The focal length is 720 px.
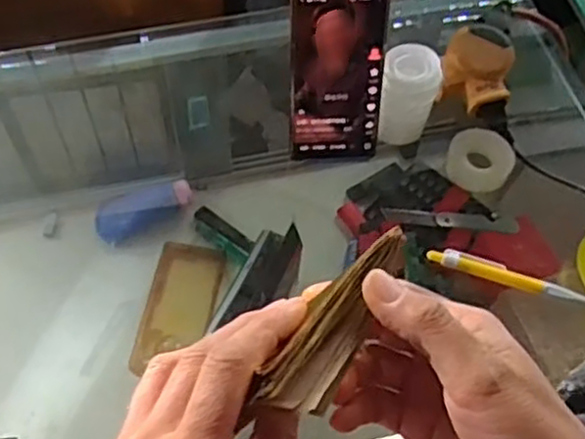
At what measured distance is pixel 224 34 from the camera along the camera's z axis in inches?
27.01

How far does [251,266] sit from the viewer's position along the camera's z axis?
0.72 metres

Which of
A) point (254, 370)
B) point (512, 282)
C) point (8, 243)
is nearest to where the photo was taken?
point (254, 370)

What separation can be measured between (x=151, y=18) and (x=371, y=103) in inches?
39.89

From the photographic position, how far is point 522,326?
66.7 centimetres

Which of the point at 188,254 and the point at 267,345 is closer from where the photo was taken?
the point at 267,345

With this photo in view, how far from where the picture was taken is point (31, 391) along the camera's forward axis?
0.73 metres

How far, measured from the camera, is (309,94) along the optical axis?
1.862ft

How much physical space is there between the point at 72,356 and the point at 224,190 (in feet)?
0.82

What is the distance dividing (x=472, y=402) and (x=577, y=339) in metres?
0.41

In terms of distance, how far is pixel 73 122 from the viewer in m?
0.84

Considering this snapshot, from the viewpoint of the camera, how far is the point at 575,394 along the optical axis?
49.6 cm

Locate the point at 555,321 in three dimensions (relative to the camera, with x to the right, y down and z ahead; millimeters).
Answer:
(235, 92, 645)

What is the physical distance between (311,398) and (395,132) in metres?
0.38

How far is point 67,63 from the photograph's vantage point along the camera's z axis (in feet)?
2.51

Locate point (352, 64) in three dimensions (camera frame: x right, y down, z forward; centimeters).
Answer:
(4.6, -11.9, 55.3)

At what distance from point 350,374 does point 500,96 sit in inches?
15.03

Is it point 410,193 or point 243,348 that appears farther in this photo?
point 410,193

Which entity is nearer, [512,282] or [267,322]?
[267,322]

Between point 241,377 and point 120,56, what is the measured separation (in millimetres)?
558

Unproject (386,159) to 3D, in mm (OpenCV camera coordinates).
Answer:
(117, -75, 899)

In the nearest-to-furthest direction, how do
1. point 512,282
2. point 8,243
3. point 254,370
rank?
point 254,370 < point 512,282 < point 8,243

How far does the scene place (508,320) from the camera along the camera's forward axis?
67.5cm
